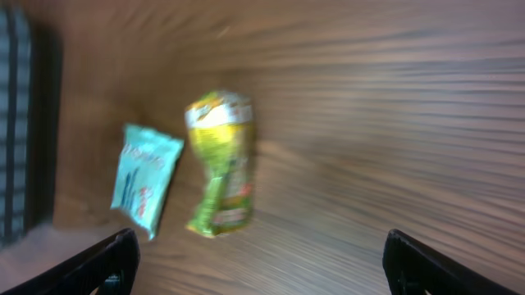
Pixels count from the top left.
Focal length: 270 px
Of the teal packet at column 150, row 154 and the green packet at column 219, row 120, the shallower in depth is the green packet.
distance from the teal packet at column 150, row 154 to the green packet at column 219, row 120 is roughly 0.128 metres
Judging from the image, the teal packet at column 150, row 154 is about 0.110 metres long.
